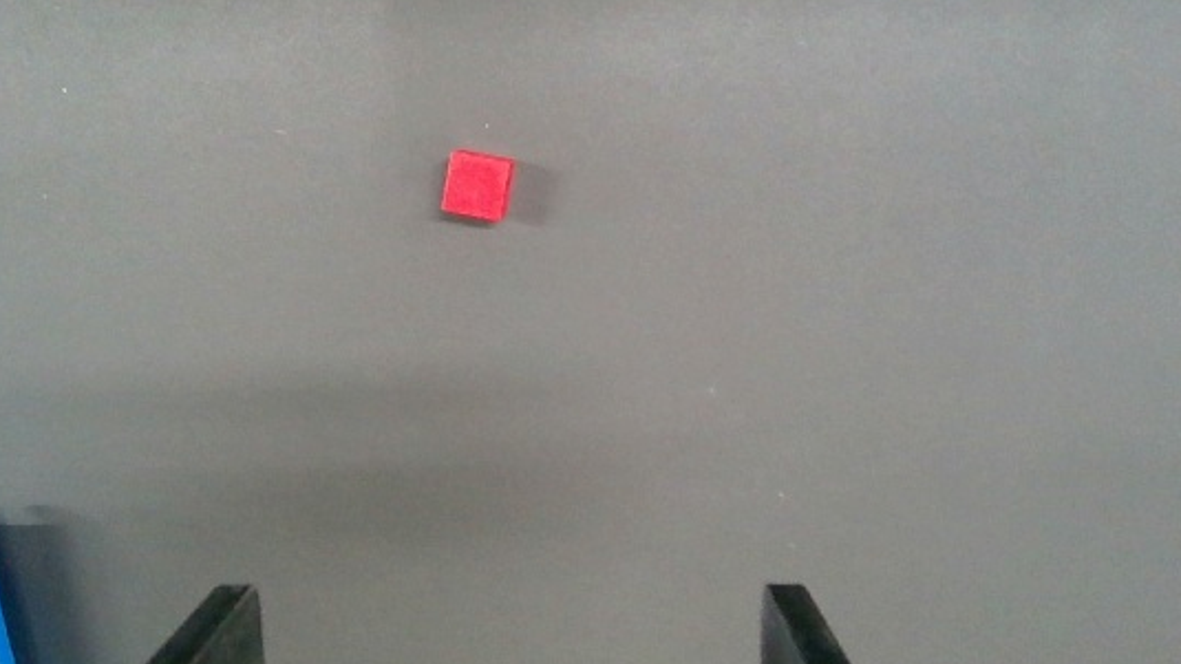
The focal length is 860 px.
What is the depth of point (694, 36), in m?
0.51
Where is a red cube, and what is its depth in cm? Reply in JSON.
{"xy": [480, 177], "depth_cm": 51.5}
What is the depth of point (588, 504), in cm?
57.8
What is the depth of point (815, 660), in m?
0.12
